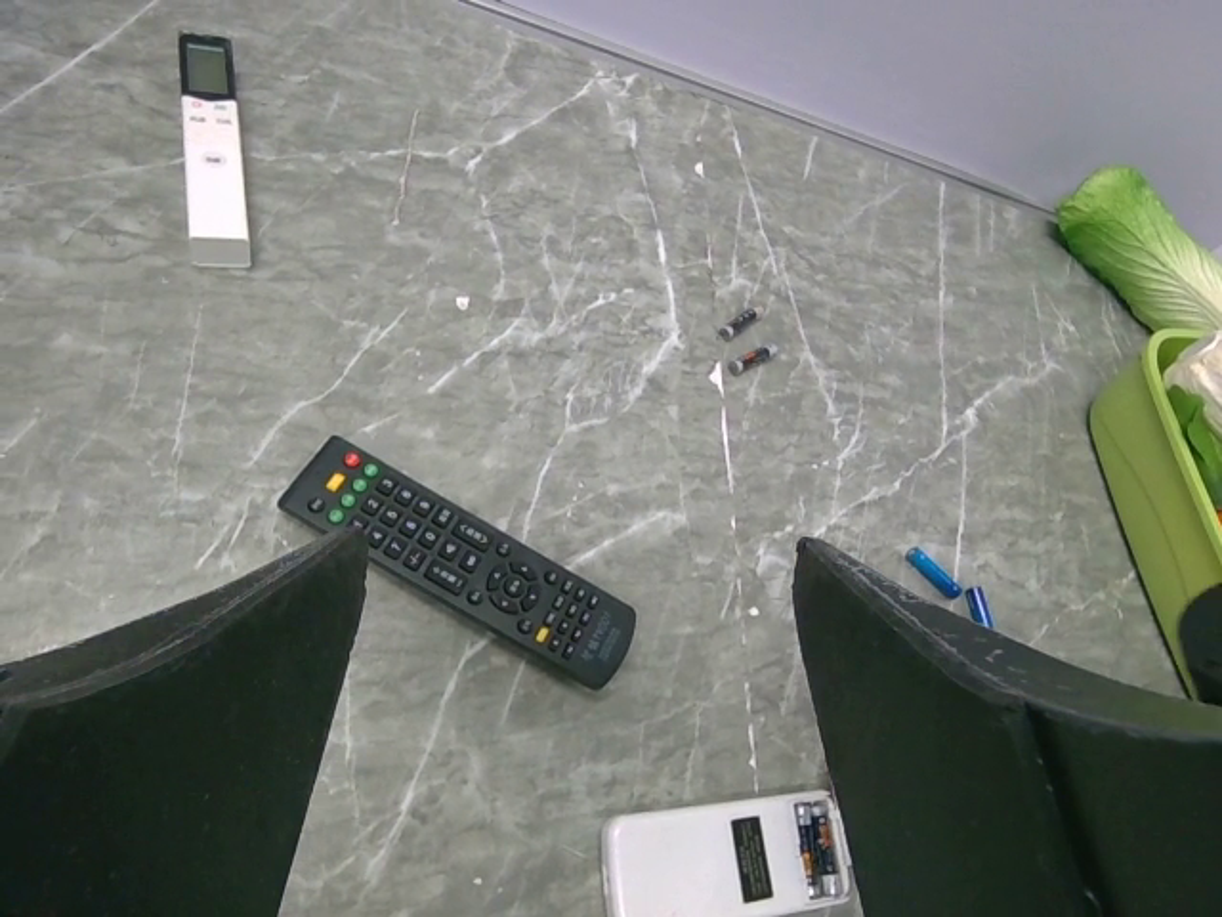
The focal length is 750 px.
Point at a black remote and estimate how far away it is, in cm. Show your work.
Pixel: (426, 539)
Opposite edges: (304, 469), (623, 657)
Size in pixels = sqrt((623 - 304)^2 + (657 - 469)^2) = 370 px
Physical size ≈ 18.5 cm
Depth = focal length * physical size / size in pixels = 750 * 18.5 / 370 = 37.5 cm
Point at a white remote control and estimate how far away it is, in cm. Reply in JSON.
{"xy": [218, 230], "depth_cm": 39.5}
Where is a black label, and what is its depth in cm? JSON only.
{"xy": [749, 839], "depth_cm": 37.2}
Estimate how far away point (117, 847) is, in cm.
7.5
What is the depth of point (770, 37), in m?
0.64
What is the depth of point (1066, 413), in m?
0.65
